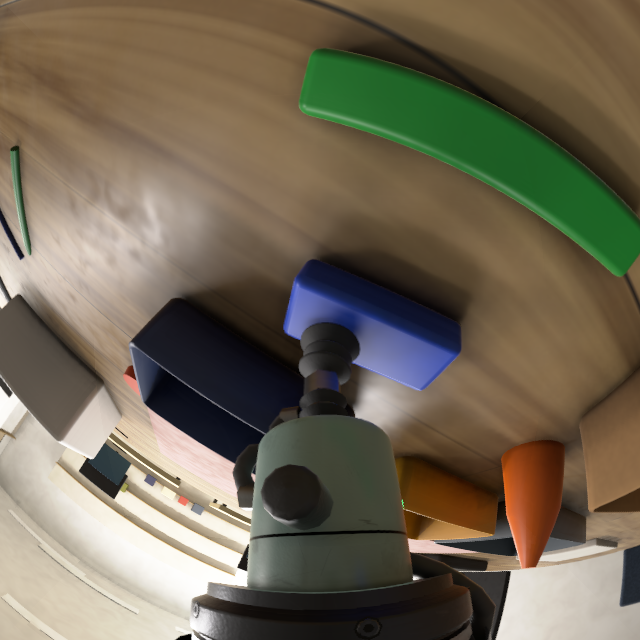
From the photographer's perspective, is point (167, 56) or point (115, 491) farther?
point (115, 491)

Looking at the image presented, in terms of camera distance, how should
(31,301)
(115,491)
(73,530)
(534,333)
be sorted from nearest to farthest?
(534,333), (31,301), (115,491), (73,530)

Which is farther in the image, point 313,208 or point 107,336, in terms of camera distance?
point 107,336

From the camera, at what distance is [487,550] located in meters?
0.28

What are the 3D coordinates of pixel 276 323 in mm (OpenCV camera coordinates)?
(-23, 2, 150)

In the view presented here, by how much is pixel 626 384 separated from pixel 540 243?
103mm

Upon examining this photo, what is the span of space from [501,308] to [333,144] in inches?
3.45

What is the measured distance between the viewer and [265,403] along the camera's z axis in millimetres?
149

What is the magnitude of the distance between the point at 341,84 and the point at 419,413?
16.6 centimetres

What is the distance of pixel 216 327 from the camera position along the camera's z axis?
160 mm

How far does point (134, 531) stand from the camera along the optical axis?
3.36m

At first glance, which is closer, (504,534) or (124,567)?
(504,534)

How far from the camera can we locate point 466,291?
101 mm

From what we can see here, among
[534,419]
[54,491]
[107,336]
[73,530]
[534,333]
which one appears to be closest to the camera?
[534,333]

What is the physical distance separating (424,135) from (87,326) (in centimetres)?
39.6

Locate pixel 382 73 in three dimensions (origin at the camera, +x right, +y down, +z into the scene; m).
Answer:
(0.016, -0.062, 0.052)

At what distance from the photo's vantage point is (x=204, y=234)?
12.5 cm

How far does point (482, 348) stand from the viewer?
0.377 feet

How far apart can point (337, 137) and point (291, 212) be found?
3.4 centimetres

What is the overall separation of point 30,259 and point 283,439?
44.3 cm

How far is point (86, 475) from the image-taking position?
1815mm

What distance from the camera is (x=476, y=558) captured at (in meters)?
0.64

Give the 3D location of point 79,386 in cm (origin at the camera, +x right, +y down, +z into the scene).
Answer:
(-45.4, 12.6, 40.1)
